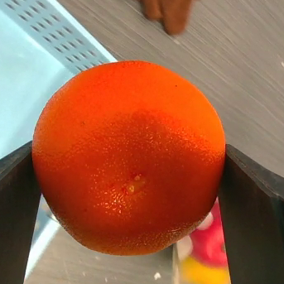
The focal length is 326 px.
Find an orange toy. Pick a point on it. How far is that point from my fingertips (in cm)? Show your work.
Where the fingertips would meet: pixel (127, 149), depth: about 14.9 cm
Orange toy: pixel (129, 157), depth: about 10.5 cm
Ahead = object depth - fingertip depth = 10.5 - 14.9 = -4.4 cm
Right of the fingertips: about 0.1 cm
Down from the fingertips: about -0.2 cm
Distance = sqrt(ahead^2 + right^2 + down^2) = sqrt((-4.4)^2 + 0.1^2 + (-0.2)^2) = 4.4 cm
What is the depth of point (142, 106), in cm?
10.8
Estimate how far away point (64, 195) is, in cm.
10.8
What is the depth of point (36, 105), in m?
0.338
